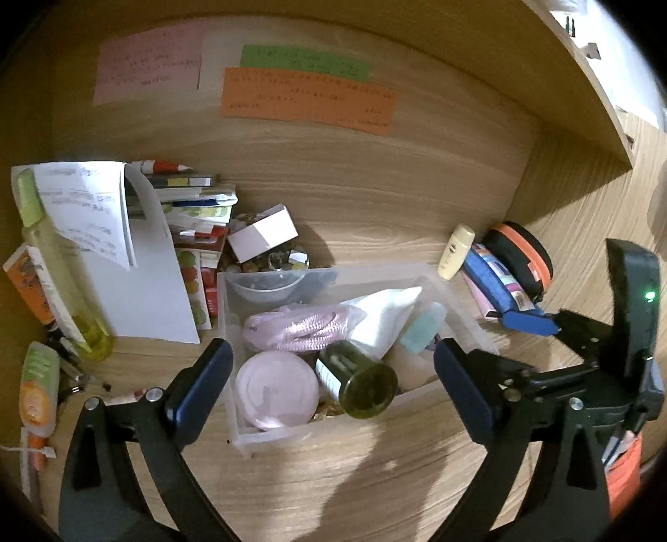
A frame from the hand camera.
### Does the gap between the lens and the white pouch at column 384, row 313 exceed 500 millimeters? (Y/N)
N

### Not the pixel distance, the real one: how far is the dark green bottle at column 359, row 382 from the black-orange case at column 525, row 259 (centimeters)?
37 centimeters

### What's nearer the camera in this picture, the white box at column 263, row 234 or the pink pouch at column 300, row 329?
the pink pouch

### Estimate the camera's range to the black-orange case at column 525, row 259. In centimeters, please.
33 centimeters

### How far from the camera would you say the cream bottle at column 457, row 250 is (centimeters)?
39 centimeters

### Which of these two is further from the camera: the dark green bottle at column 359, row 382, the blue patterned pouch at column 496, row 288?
the blue patterned pouch

